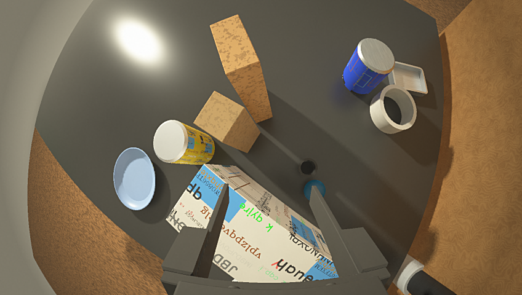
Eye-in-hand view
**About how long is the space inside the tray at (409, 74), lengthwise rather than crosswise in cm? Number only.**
10

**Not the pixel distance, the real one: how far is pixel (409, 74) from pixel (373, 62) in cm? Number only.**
20

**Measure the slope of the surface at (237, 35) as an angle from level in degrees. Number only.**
0

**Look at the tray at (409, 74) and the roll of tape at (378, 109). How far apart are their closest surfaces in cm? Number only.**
1

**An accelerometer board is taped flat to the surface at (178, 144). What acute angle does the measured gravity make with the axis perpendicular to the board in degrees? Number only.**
0

